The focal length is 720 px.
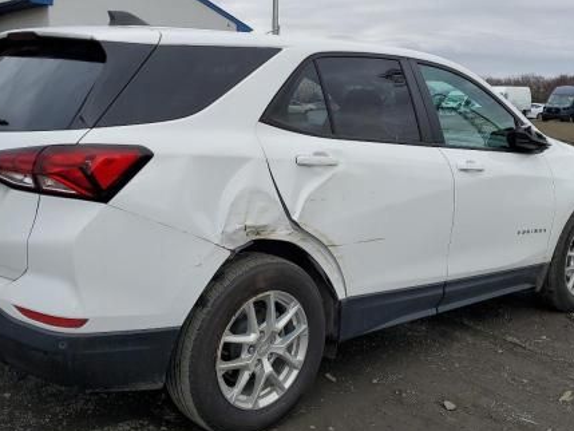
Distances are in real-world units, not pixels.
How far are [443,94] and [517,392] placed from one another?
1.70m

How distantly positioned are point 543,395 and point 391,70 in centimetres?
190

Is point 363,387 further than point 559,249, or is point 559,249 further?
point 559,249

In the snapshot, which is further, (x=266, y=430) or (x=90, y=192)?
(x=266, y=430)

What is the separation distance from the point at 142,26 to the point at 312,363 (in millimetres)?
1798

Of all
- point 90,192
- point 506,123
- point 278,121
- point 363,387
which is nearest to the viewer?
point 90,192

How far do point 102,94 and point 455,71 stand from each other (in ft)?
7.61

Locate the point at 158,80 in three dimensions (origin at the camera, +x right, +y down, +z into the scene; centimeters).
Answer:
(-53, -55, 292)

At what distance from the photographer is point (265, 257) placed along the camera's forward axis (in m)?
3.12

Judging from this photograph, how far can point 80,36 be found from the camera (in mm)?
2982

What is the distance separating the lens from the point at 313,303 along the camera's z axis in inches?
130

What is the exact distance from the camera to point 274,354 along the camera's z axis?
3.25 metres

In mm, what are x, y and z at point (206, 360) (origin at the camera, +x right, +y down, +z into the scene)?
(-328, 593, 2927)

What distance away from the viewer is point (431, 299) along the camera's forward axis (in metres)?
3.96

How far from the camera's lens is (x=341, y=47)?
3681 mm

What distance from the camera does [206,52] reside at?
311 centimetres

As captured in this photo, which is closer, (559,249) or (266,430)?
(266,430)

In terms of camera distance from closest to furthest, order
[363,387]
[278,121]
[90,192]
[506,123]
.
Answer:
[90,192], [278,121], [363,387], [506,123]

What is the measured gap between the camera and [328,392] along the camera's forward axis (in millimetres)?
3713

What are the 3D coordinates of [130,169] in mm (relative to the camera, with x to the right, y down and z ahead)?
(-590, -174, 2691)

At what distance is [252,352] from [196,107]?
1087 millimetres

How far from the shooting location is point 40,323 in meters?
2.66

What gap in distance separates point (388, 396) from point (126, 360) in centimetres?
151
